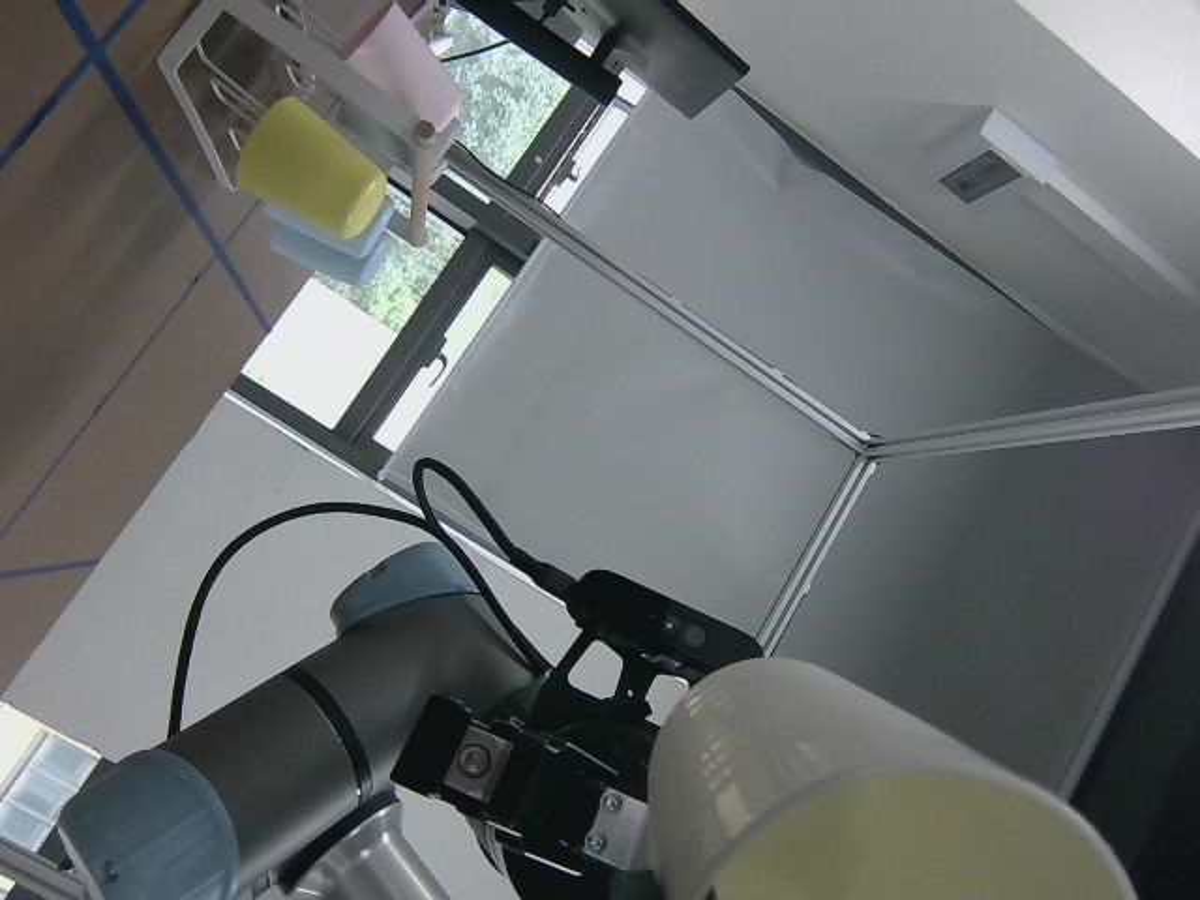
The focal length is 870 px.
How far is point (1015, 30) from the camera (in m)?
2.137
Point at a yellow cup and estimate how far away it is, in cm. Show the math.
Location: (297, 164)
Opposite edges: (293, 212), (335, 130)
Apparent size = sqrt((335 - 293)^2 + (212 - 130)^2) = 92 px
True size ≈ 6.4 cm
Distance from the camera = focal length * true size / apparent size = 870 * 6.4 / 92 = 60.5 cm
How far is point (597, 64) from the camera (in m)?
1.144
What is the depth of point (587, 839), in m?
0.302
